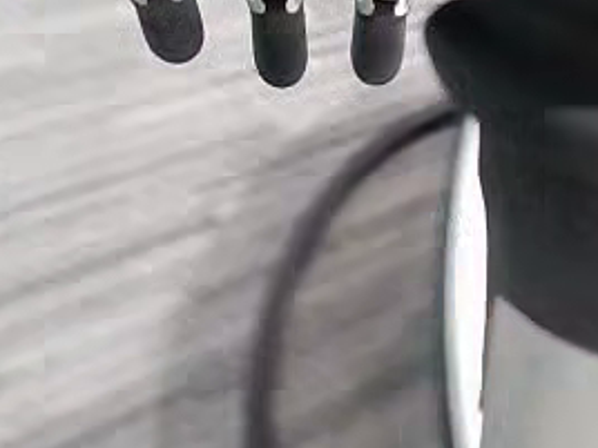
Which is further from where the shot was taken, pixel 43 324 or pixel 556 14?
pixel 43 324

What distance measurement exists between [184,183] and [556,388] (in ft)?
1.98

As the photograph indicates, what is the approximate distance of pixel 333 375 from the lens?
0.64 metres

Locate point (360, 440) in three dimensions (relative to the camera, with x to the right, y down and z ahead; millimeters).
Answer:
(58, 203, 625)

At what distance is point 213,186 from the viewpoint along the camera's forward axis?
0.67m

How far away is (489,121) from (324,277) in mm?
605

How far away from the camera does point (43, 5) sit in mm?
677

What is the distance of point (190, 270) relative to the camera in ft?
2.08

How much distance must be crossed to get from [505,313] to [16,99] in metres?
0.64

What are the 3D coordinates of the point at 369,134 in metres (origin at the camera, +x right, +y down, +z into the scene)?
(0.079, -0.099, 0.745)

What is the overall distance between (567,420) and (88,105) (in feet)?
2.10

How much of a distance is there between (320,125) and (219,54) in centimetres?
12.9

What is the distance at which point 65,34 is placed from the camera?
674 mm

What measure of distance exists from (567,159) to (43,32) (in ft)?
2.25

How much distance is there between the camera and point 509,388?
8.5 cm

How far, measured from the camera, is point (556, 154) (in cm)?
6.2

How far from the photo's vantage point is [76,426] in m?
0.56

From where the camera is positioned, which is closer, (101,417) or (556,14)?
(556,14)

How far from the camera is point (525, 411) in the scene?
0.274 feet

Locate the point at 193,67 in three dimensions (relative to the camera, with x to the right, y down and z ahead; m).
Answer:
(-0.108, -0.161, 0.709)
